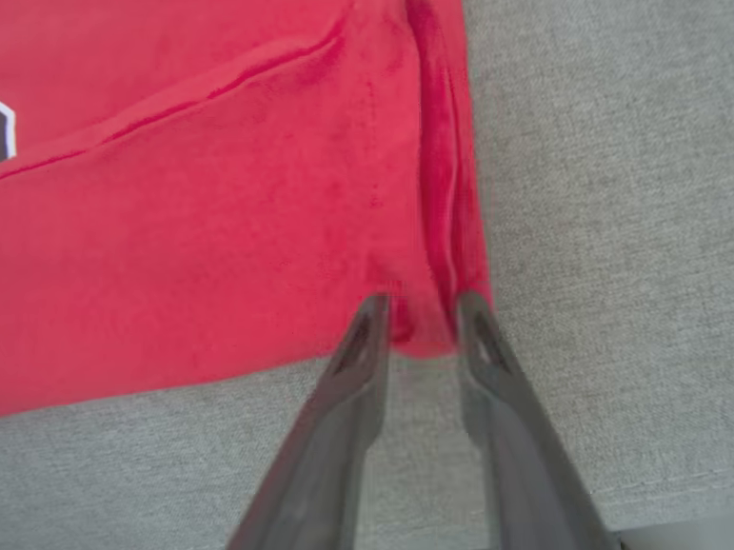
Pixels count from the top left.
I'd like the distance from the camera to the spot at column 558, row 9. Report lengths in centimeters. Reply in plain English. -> Maybe 11.4 cm.
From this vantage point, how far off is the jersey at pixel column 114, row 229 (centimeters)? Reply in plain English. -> 14.9 cm.
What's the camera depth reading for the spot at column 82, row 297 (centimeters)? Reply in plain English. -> Its depth is about 15.6 cm.
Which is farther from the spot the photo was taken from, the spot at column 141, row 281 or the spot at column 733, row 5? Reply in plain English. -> The spot at column 141, row 281 is the more distant one.
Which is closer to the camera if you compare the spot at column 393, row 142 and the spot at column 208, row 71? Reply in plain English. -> The spot at column 393, row 142 is closer.
